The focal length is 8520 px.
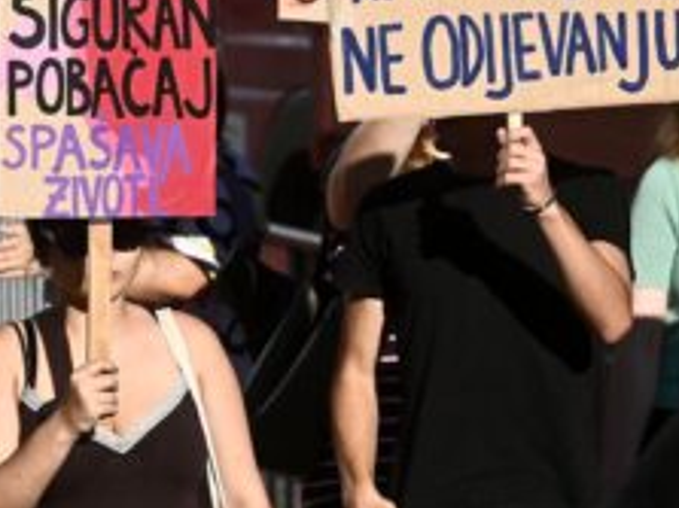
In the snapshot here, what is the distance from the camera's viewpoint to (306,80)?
36.1 meters

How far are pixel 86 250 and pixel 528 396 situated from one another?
1021 mm

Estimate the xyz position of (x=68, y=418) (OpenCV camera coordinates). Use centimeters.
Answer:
(-45, 27, 1402)

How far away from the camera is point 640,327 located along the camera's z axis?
15.5 m

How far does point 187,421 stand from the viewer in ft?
47.6

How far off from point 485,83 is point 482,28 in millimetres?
145

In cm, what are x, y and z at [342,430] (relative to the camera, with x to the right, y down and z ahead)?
(1, 33, 1615)

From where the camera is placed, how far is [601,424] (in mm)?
17563

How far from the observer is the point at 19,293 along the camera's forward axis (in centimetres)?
2570

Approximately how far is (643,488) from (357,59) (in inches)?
208

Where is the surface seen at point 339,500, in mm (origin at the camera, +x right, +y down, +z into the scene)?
(0, 486, 16802)

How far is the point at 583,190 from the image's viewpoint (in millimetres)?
15930

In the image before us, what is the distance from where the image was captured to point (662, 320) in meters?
15.5

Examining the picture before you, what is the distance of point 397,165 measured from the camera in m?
16.7

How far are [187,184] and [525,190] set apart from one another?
684mm

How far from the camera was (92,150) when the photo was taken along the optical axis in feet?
50.1

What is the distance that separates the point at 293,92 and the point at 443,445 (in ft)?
67.6

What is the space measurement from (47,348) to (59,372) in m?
0.07
